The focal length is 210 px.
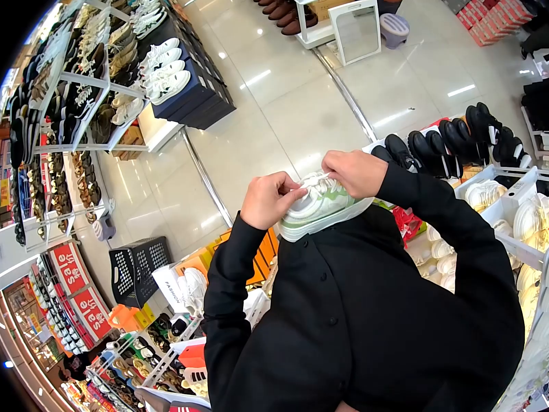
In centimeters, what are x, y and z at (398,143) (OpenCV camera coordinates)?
(53.5, -28.5, 79.3)

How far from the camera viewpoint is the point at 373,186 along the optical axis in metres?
0.31

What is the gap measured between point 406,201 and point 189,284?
3.392 feet

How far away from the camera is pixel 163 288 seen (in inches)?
44.81

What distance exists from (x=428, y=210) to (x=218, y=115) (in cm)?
141.6

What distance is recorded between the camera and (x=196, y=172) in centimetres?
157.8

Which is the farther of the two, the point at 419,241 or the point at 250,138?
the point at 250,138

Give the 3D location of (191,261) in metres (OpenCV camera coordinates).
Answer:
(-0.483, 0.305, 1.119)

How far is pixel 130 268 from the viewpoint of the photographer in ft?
4.41

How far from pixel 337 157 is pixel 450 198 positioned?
0.689 ft

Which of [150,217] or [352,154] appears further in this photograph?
[150,217]

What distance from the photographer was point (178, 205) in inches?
66.98

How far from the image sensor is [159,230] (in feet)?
5.87

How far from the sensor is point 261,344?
0.24 m

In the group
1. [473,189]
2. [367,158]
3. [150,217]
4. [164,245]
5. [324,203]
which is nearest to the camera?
[367,158]

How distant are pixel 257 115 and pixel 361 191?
48.09 inches

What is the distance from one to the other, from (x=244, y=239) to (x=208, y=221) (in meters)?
1.38

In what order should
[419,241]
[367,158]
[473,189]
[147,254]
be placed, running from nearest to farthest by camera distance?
[367,158] → [473,189] → [419,241] → [147,254]

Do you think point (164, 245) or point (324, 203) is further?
point (164, 245)

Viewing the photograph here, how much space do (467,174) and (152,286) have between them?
2.39 m

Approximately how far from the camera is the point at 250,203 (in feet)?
1.12

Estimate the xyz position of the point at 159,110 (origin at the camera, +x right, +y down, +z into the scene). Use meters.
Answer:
(-0.648, -0.532, 0.962)

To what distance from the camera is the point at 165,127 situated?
149.8cm
